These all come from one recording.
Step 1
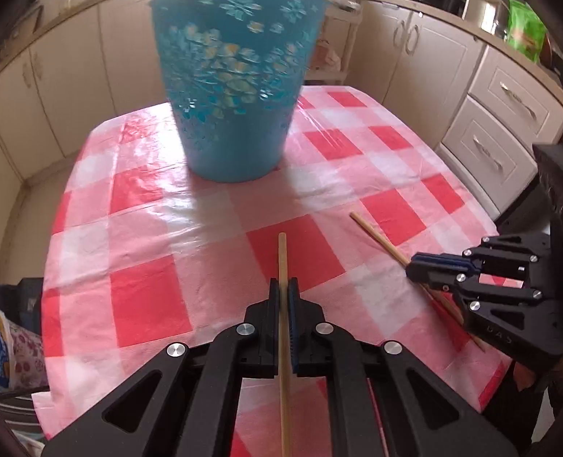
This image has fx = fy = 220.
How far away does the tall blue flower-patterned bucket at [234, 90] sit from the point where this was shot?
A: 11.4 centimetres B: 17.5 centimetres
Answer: A
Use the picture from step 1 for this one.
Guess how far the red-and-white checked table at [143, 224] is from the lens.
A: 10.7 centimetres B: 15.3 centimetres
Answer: B
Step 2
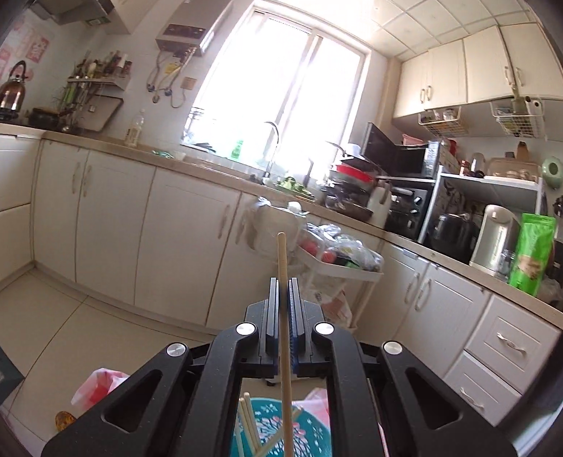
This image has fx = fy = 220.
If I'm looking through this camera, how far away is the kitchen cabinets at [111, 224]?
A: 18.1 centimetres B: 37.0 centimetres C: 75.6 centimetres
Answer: C
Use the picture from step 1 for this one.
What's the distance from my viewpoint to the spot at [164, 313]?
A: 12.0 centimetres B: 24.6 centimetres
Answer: A
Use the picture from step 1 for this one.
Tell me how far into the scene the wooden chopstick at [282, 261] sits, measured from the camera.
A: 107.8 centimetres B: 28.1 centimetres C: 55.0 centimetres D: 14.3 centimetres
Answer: D
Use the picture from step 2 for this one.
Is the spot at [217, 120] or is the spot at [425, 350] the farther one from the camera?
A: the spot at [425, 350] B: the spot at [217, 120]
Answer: B
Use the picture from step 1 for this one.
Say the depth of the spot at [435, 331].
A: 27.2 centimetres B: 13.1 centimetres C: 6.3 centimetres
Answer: B
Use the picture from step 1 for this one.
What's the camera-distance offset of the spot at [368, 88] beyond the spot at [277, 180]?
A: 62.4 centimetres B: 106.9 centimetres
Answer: A
